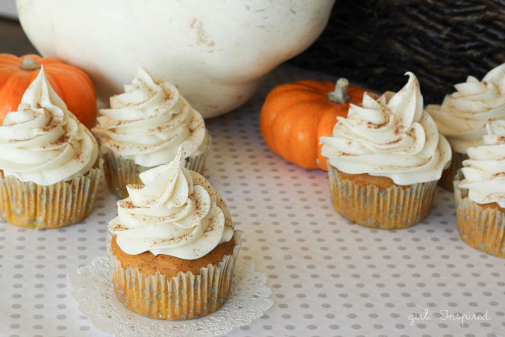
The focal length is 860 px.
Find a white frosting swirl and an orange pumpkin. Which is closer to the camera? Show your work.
White frosting swirl: at (389, 139), depth ≈ 49.5 cm
Orange pumpkin: at (305, 117), depth ≈ 56.3 cm
Comparison: 49.5 < 56.3
Closer to the camera: white frosting swirl
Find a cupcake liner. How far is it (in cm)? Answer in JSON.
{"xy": [174, 288], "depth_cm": 42.0}
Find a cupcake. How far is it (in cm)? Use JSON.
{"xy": [172, 244], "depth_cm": 41.2}
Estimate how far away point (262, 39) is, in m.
0.549
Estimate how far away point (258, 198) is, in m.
0.543
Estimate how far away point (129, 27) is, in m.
0.563
